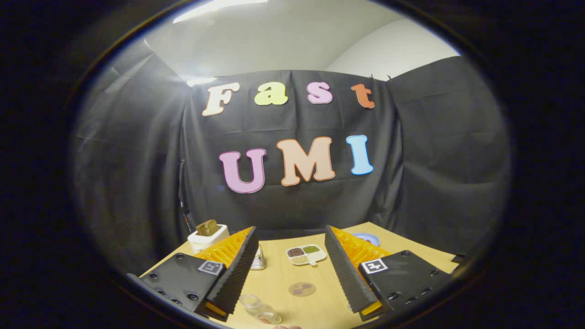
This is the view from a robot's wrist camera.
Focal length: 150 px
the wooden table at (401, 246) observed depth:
45.3cm
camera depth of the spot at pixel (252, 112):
90.3cm
